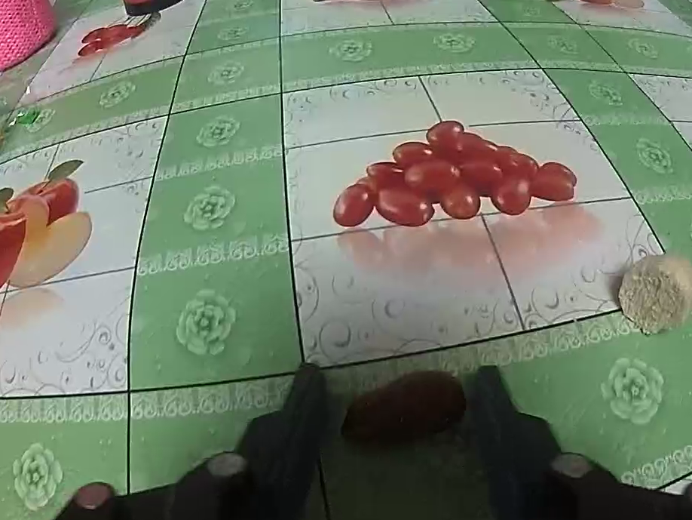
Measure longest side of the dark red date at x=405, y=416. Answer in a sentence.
The estimated length of the dark red date at x=405, y=416 is 1.3 in.
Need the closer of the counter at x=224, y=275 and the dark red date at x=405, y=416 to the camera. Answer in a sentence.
In the comparison between the counter at x=224, y=275 and the dark red date at x=405, y=416, the closer to the camera is the dark red date.
